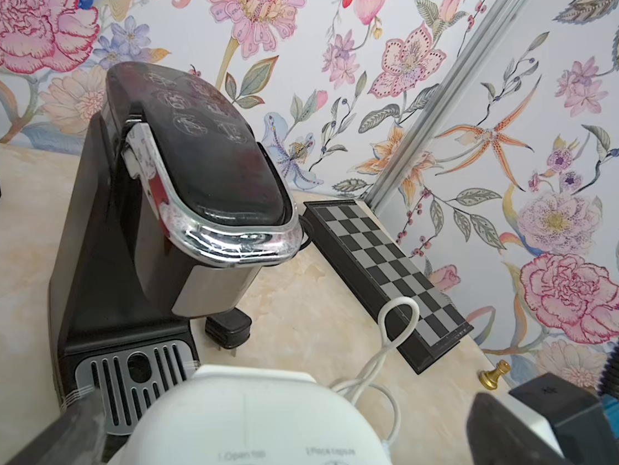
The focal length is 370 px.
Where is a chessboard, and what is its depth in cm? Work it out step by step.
Pixel: (368, 261)
Edges: (321, 201), (445, 351)
Size in the image = sqrt((445 - 321)^2 + (351 - 201)^2) = 195 px
Physical size ≈ 31.3 cm
Distance = focal length * physical size / size in the image = 370 * 31.3 / 195 = 59.4 cm
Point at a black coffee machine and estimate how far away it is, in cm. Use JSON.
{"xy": [180, 217], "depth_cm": 18.7}
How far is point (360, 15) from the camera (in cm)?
63.8
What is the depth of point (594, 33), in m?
0.638
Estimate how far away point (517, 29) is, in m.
0.742
